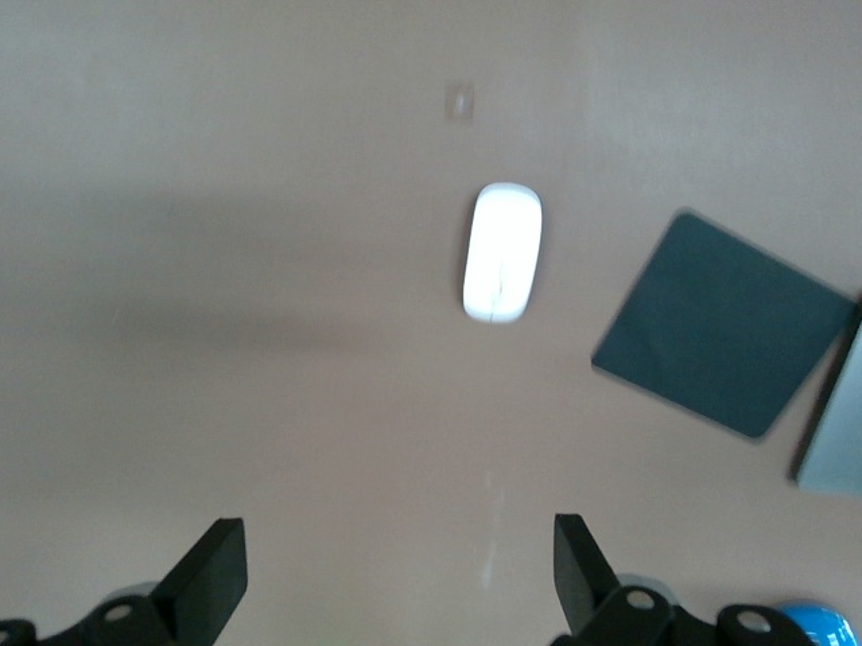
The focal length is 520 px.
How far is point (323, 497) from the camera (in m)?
0.522
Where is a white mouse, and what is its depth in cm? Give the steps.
Location: (507, 218)
Endpoints: (493, 321), (513, 183)
Apparent span = √((513 - 493)² + (321 - 183)²) = 139 px
Actual span ≈ 11.9 cm
Depth = focal length · actual span / apparent span = 520 · 11.9 / 139 = 44.5 cm
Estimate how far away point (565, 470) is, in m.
0.525
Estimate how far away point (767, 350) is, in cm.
49.3
